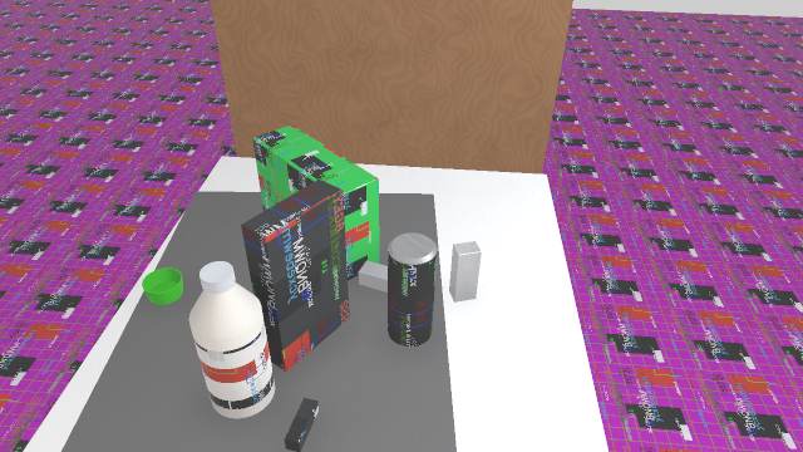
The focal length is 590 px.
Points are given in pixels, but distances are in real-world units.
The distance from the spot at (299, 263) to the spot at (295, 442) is 17 centimetres.
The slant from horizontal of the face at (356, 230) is 90°.
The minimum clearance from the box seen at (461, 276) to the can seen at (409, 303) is 5 centimetres.
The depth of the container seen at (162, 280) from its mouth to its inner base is 2 centimetres.
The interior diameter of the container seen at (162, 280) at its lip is 5 centimetres.
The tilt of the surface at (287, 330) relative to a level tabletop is 90°.
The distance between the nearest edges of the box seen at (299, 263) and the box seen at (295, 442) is 5 centimetres.
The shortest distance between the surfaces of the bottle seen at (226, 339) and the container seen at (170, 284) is 14 centimetres.
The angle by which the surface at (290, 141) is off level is 0°.
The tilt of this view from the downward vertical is 54°.
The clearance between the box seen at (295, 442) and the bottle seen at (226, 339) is 4 centimetres.
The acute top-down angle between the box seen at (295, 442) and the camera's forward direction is 14°.
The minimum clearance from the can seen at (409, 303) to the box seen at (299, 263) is 5 centimetres.
